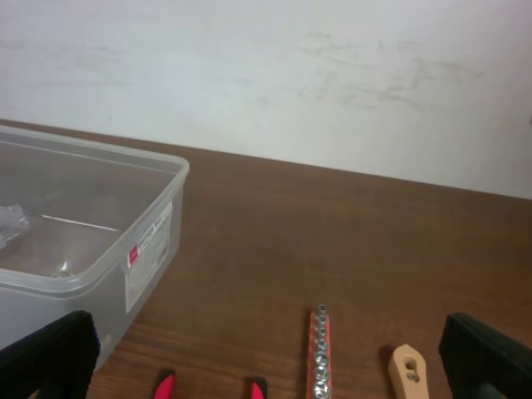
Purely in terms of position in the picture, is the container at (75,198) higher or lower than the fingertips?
higher
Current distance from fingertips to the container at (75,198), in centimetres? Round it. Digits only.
36
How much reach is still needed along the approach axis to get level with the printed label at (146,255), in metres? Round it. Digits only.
0.16
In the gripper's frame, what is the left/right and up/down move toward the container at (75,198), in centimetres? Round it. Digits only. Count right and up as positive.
-21, -9
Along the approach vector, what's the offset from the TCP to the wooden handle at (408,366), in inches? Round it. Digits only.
5
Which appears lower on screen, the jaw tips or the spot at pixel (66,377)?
the spot at pixel (66,377)
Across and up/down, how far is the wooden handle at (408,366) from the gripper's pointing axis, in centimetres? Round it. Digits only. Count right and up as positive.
11, -17
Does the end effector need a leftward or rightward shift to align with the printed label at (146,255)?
left
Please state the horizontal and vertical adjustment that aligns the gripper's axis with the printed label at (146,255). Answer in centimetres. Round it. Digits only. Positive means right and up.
-10, -9
